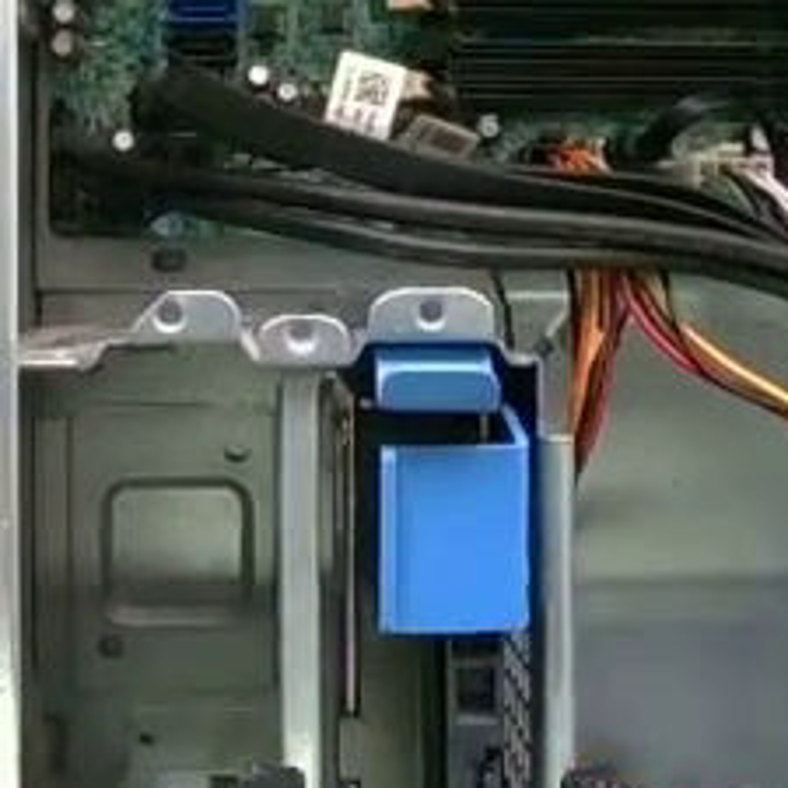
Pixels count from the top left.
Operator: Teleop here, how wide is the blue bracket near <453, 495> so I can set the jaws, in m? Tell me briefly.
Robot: Edge to edge, the blue bracket near <453, 495> spans 0.02 m.
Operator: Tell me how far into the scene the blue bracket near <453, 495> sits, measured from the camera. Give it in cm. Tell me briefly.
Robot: Measured from the camera, the blue bracket near <453, 495> is 19 cm away.
